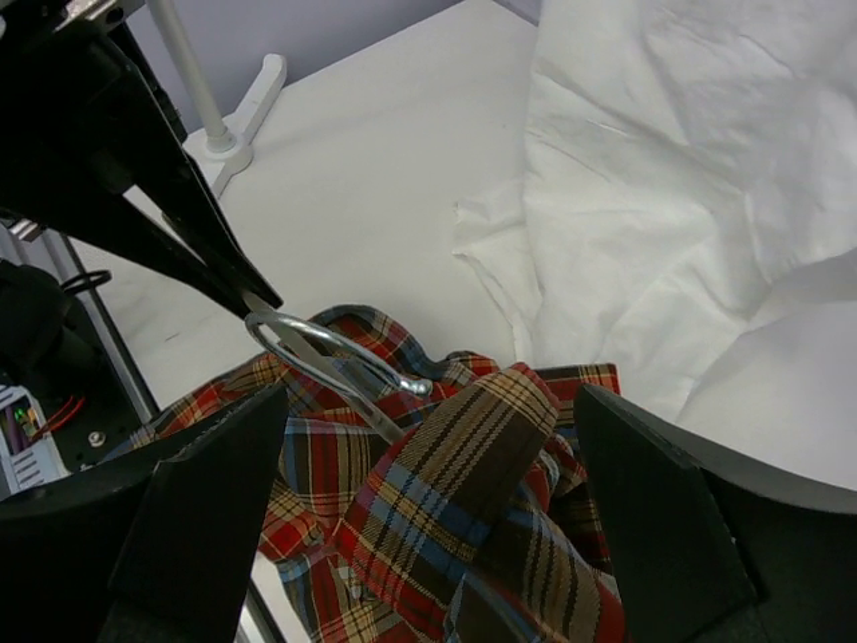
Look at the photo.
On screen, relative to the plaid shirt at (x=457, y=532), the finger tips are higher.
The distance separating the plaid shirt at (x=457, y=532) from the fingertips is 0.05 meters.
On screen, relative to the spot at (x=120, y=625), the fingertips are higher.
